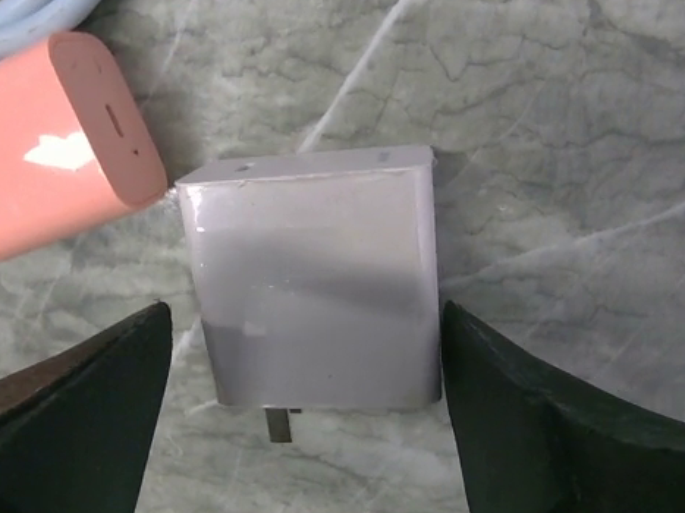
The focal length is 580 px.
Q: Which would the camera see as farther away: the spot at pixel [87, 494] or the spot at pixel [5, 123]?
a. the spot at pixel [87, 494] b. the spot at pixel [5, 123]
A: b.
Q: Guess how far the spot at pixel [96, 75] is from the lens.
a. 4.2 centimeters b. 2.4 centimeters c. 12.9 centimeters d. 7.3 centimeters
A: c.
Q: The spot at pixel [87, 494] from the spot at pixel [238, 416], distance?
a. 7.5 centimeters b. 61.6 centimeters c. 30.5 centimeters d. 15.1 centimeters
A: a.
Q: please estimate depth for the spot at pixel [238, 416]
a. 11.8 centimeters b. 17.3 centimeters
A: b.
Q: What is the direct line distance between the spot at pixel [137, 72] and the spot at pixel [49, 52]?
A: 2.7 centimeters
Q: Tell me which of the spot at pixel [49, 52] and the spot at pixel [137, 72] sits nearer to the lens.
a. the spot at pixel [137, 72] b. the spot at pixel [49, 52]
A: b.
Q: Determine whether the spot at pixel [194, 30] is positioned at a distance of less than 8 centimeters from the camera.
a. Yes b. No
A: b.
